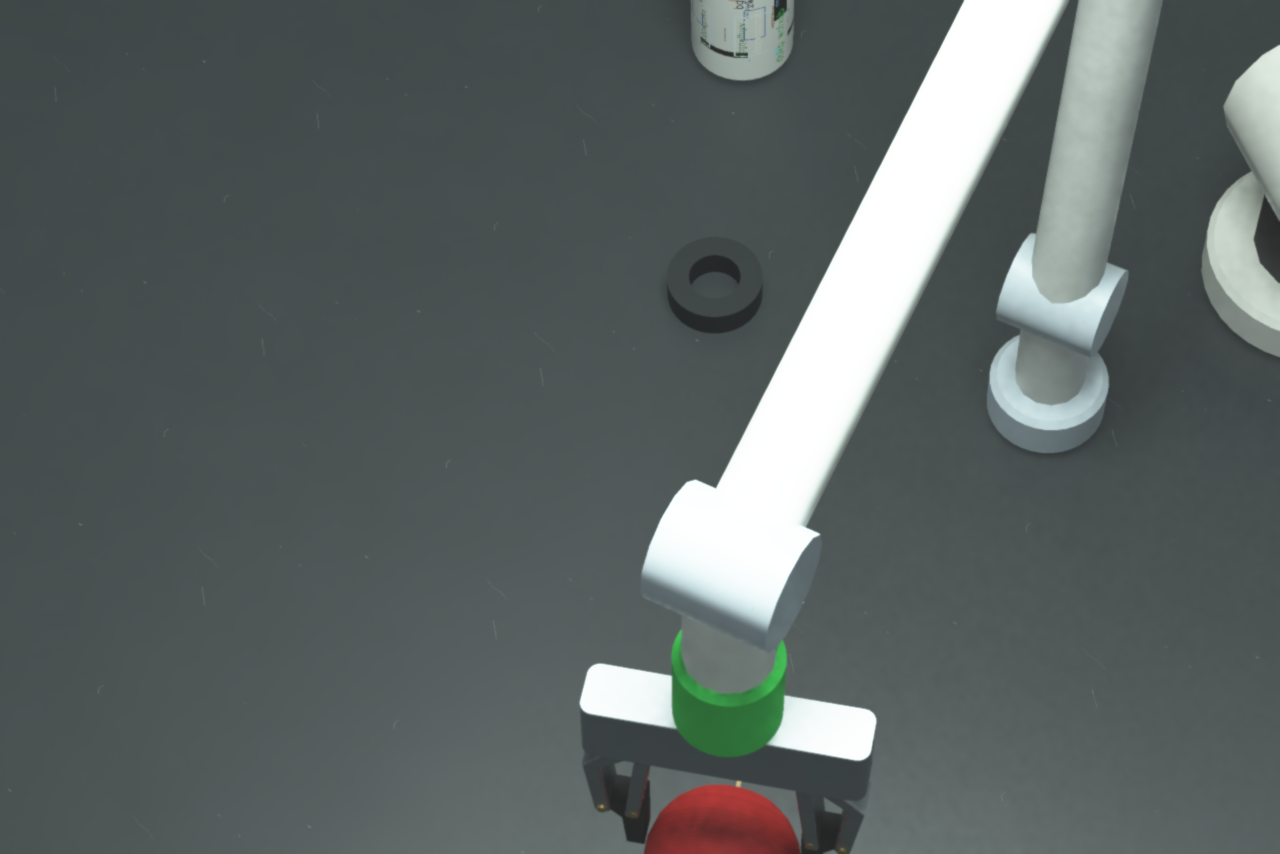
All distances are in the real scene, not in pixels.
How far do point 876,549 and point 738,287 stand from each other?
192 mm

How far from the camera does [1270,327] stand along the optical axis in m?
1.887

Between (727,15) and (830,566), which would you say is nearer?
(830,566)

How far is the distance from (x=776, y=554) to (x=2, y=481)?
75.1 centimetres

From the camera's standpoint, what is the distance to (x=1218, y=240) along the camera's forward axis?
6.283ft

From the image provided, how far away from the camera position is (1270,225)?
1.870 metres

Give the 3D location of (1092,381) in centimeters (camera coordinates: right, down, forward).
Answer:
(27.0, -2.7, 186.6)

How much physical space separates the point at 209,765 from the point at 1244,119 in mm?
708

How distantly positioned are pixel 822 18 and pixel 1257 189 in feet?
1.028

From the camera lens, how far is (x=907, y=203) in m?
1.331

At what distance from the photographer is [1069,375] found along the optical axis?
1.832m

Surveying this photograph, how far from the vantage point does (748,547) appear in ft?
4.229

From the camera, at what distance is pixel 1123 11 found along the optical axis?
1.570 m

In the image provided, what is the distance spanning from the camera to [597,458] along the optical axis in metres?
1.890

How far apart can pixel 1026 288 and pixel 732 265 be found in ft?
0.770

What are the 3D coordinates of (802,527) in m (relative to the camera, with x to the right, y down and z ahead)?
(0.068, 0.042, 1.309)

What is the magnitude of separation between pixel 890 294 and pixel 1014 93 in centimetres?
10.9

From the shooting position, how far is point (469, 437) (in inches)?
74.80

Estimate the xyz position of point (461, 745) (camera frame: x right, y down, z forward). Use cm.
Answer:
(-10.2, 18.3, 179.5)

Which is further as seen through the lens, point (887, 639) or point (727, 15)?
point (727, 15)
